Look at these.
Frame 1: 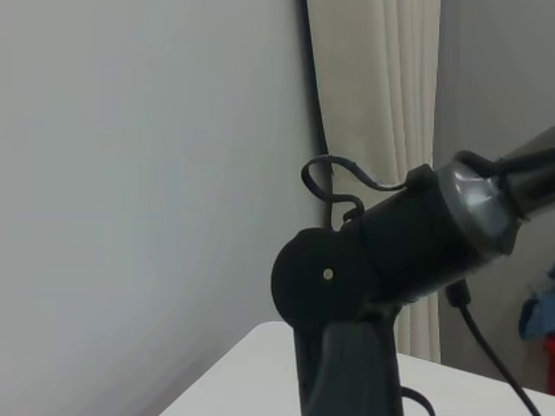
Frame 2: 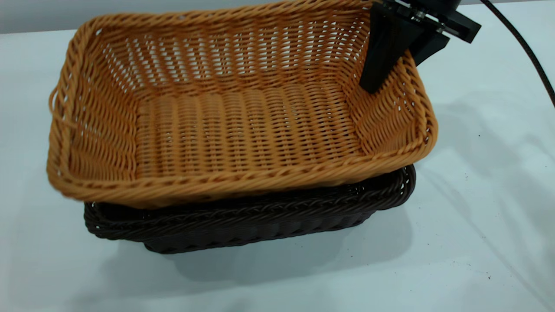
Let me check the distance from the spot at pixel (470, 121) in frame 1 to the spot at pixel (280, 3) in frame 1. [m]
Measured point to point, the spot at pixel (470, 121) in frame 1 and the spot at pixel (280, 3) in frame 1 are 0.47 m apart.
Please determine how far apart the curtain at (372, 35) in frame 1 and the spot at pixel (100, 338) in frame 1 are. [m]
The straight-line distance between the curtain at (372, 35) in frame 1 and the spot at pixel (100, 338) in frame 1 is 0.62 m.
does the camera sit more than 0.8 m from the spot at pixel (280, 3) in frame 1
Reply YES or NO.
YES.
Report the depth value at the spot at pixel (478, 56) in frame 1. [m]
The spot at pixel (478, 56) in frame 1 has a depth from the camera of 1.47 m.
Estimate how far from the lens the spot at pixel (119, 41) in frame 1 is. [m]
The distance from the camera to the spot at pixel (119, 41) in frame 1 is 0.94 m.
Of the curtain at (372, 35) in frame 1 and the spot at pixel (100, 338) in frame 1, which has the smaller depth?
Out of the curtain at (372, 35) in frame 1 and the spot at pixel (100, 338) in frame 1, closest to the camera is the spot at pixel (100, 338) in frame 1.
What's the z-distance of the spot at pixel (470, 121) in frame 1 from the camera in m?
From the lens, the spot at pixel (470, 121) in frame 1 is about 1.54 m away.
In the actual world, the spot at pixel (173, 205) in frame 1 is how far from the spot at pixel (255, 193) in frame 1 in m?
Taking depth into account, the spot at pixel (173, 205) in frame 1 and the spot at pixel (255, 193) in frame 1 are 0.23 m apart.
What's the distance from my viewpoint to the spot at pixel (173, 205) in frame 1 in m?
The camera is separated from the spot at pixel (173, 205) in frame 1 by 1.09 m.
